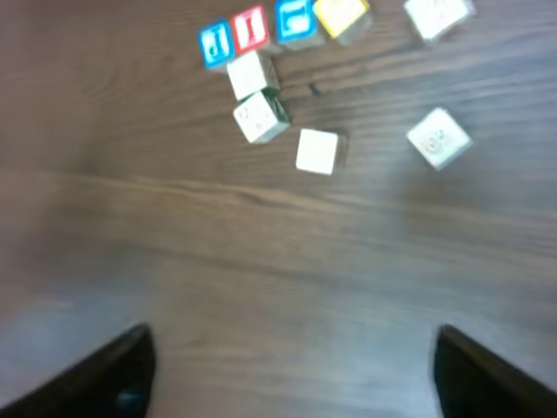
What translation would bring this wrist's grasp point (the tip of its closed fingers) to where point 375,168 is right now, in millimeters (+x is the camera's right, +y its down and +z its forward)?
(75, -67, 205)

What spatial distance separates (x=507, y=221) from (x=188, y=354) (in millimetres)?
339

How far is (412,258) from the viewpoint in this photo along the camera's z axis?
0.298 metres

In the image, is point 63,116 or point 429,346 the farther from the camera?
point 63,116

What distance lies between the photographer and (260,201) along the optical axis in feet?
1.146

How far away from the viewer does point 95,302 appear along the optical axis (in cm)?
46.8

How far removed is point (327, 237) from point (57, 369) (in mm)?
442

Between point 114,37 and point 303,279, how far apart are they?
1.035 feet

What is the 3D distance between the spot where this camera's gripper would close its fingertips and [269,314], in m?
0.276

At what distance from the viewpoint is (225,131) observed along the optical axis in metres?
0.354

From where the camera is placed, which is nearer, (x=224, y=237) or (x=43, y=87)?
(x=224, y=237)

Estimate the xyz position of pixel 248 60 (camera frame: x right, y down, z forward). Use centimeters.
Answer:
(-2.3, -11.9, 30.1)

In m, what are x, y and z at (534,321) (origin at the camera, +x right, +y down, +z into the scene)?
(0.188, 0.082, 0.267)

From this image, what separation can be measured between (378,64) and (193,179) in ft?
0.667

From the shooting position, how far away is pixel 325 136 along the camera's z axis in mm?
284

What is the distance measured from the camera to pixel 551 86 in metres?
0.242

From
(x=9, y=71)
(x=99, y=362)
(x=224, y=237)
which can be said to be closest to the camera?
(x=99, y=362)

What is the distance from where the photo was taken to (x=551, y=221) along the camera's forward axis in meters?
0.253

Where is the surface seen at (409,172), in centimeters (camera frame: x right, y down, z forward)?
(10.2, -2.9, 29.0)

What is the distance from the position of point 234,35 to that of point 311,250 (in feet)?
0.624

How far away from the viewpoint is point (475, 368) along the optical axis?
0.072 m

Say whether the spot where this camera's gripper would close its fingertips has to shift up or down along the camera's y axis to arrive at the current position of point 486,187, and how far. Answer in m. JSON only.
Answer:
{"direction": "up", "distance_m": 0.050}

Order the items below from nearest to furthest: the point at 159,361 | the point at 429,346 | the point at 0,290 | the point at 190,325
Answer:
the point at 429,346 → the point at 190,325 → the point at 159,361 → the point at 0,290

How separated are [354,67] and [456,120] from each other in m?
0.088

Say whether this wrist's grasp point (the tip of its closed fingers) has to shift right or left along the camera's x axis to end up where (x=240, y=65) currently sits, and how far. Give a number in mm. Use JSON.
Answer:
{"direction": "left", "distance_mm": 34}

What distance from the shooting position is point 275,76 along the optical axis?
12.62 inches
